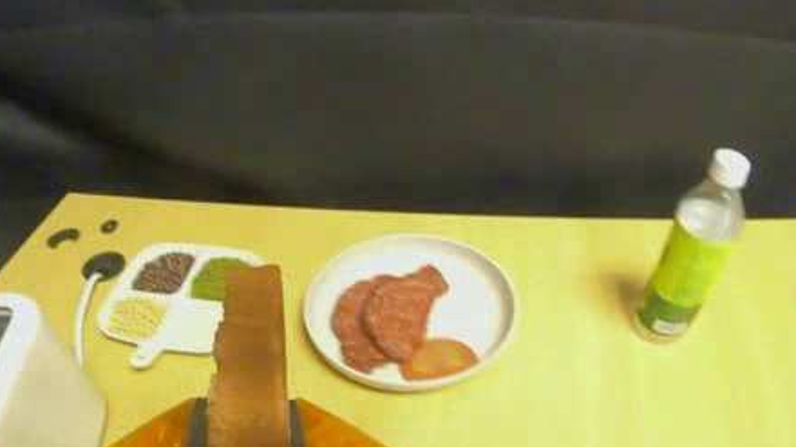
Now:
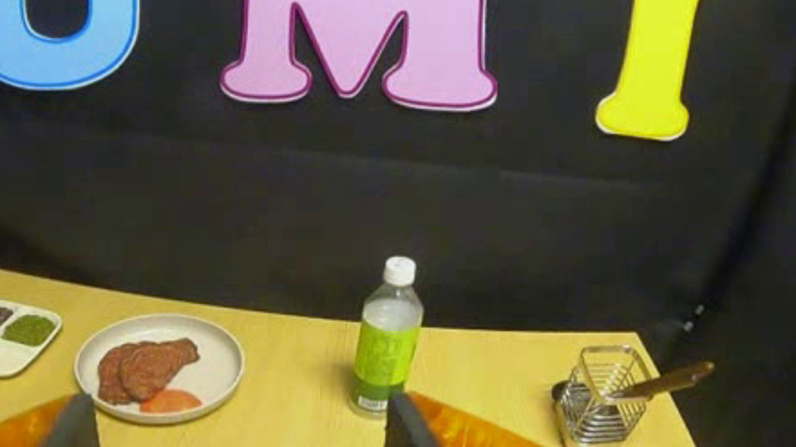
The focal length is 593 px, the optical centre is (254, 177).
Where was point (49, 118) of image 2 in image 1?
[206, 6]
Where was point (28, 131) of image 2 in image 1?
[177, 25]
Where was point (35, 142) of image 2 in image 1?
[188, 37]
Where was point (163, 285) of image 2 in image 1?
[369, 194]
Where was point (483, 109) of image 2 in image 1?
out of view
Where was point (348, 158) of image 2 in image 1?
[597, 25]
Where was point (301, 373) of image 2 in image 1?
[571, 294]
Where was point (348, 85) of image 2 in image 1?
out of view
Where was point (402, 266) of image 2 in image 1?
[732, 161]
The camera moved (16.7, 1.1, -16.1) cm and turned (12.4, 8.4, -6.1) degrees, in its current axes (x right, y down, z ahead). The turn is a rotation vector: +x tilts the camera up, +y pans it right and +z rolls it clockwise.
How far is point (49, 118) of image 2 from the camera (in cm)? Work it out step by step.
In image 1: (206, 6)
Lens distortion: too large to triangulate
Depth by eye ≈ 83.1 cm
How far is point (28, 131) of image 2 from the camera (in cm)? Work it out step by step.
In image 1: (177, 25)
Lens distortion: too large to triangulate
Depth by eye ≈ 84.7 cm
